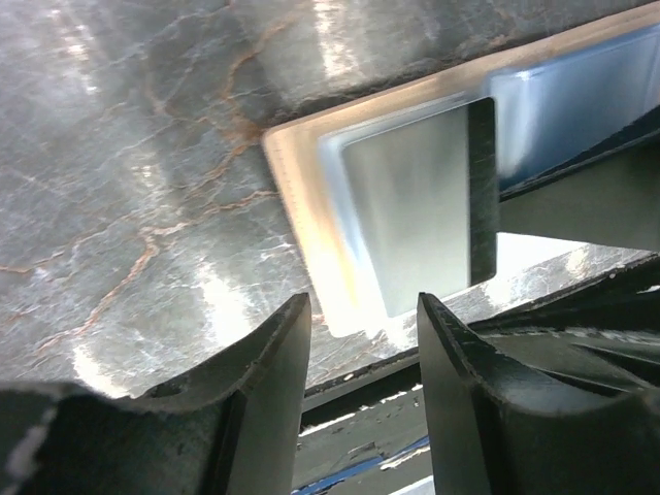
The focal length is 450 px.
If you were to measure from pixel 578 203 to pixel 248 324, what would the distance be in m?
0.137

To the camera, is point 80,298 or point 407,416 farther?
point 407,416

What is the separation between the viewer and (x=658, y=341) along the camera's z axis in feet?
0.341

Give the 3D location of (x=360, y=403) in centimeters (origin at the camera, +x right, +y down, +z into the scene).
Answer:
(1.7, 8.7, 24.7)

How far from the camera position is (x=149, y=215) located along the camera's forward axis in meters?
0.146

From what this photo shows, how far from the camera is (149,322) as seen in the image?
0.171 m

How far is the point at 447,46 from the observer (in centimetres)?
13.9

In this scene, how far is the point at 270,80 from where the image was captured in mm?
132

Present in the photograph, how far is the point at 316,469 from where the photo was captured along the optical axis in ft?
0.884

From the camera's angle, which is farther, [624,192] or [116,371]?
[116,371]

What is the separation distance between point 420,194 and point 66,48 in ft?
0.378

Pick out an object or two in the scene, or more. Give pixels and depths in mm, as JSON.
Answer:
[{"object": "holder", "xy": [296, 196], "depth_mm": 156}, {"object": "dark grey credit card", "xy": [409, 206], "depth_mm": 170}]

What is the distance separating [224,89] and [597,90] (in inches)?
5.39

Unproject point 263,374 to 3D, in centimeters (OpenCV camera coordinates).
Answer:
(-1.2, 2.4, 8.4)

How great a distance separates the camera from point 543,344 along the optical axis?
127mm

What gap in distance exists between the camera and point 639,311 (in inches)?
4.16

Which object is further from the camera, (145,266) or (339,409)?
(339,409)

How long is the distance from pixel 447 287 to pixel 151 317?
12.2 cm
